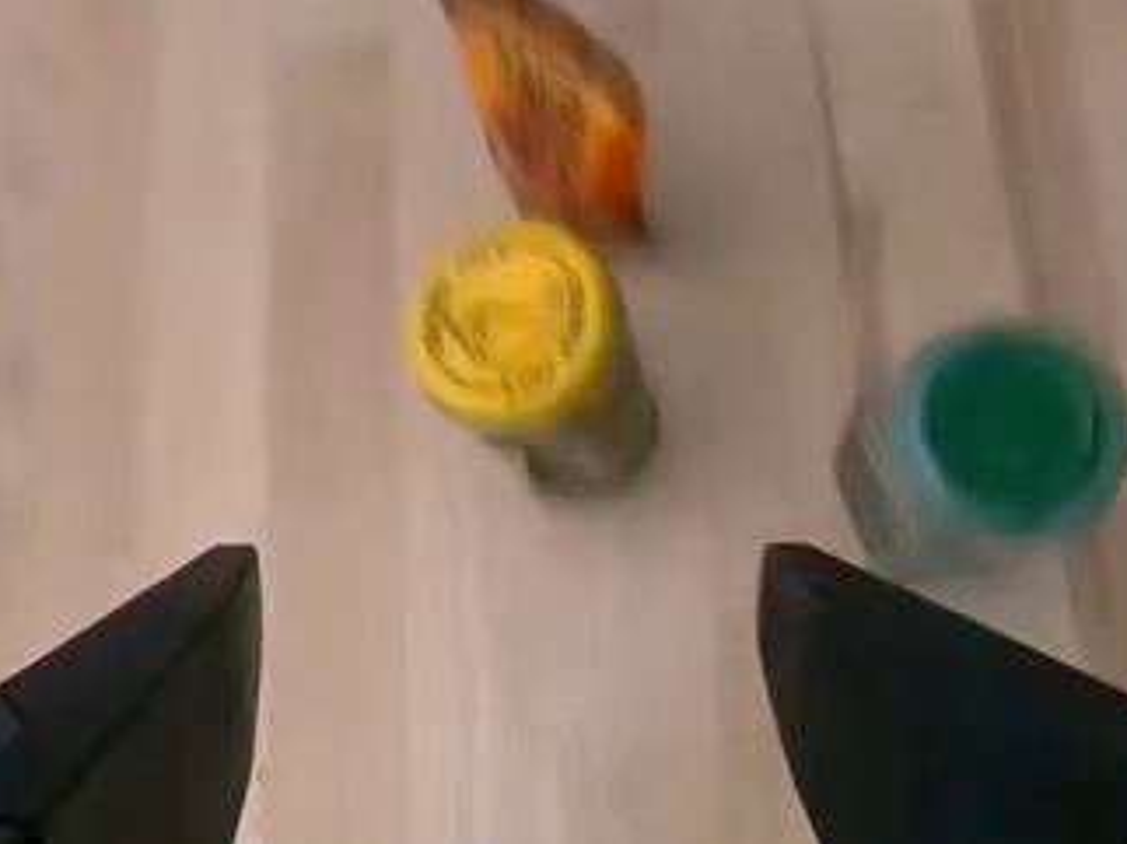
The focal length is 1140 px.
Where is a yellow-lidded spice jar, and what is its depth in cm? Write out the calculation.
Pixel: (523, 355)
Endpoints: (432, 397), (628, 332)
Apparent size = √((628 - 432)² + (397 - 332)²) = 206 px
Physical size ≈ 4.6 cm
Distance = focal length × physical size / apparent size = 1140 × 4.6 / 206 = 25.5 cm
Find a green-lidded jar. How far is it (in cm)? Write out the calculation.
Pixel: (992, 439)
Endpoints: (942, 336), (1025, 552)
Apparent size = √((1025 - 942)² + (552 - 336)²) = 231 px
Physical size ≈ 4.5 cm
Distance = focal length × physical size / apparent size = 1140 × 4.5 / 231 = 22.2 cm
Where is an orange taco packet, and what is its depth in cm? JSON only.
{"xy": [547, 75], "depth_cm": 28.8}
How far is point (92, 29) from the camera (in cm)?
44.9
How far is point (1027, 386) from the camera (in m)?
0.219
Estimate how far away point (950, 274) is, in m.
0.334
